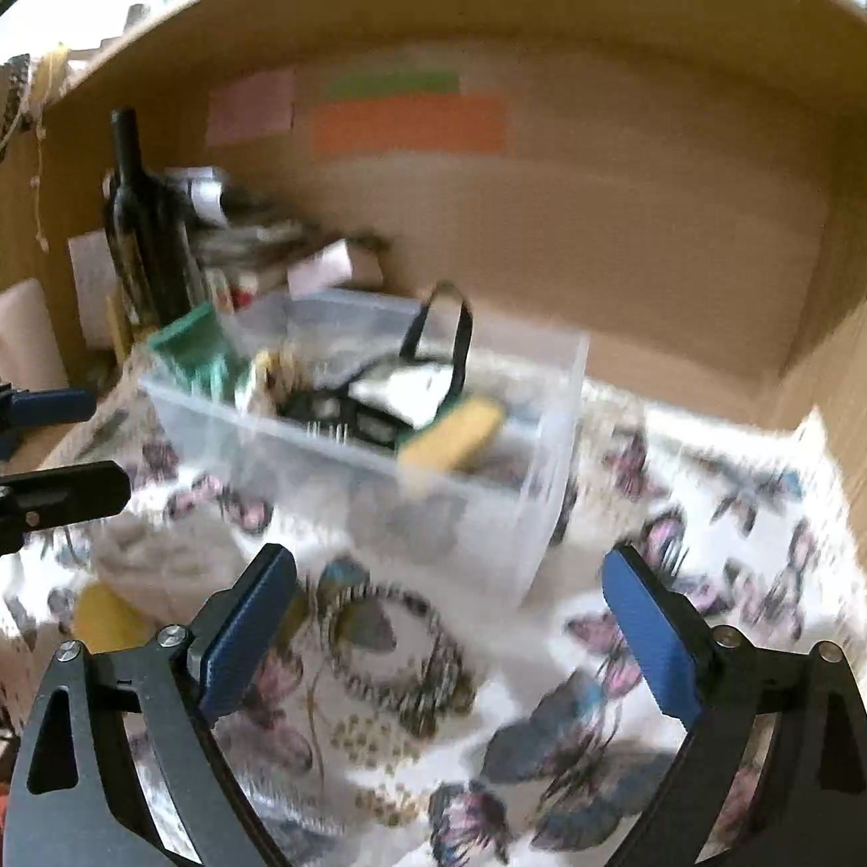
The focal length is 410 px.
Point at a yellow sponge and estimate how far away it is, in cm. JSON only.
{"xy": [456, 437], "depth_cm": 23.1}
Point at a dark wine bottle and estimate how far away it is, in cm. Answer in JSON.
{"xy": [145, 224], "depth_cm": 25.7}
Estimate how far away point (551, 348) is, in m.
0.275
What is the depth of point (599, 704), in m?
0.145
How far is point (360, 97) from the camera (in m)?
0.296
